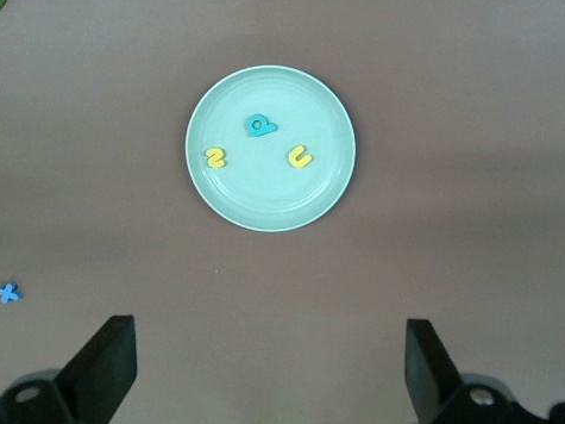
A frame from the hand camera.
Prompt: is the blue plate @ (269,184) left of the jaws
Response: yes

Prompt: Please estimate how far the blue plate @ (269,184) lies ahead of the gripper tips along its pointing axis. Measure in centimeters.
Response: 40.8

